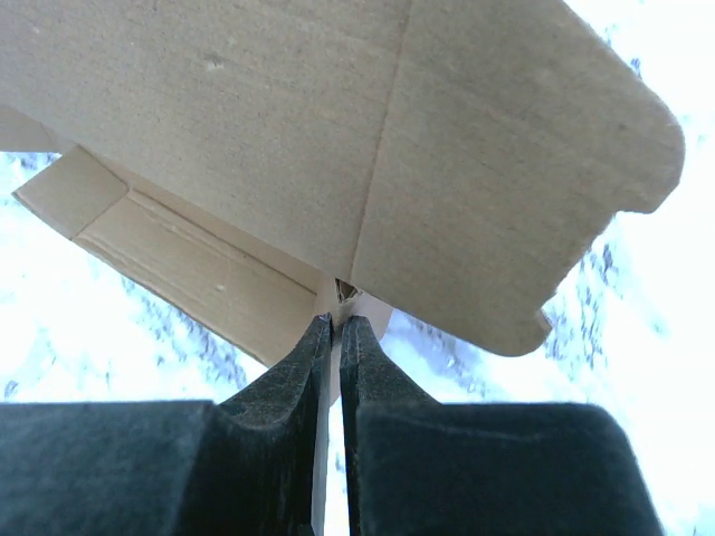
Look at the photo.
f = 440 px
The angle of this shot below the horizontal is 84 degrees.
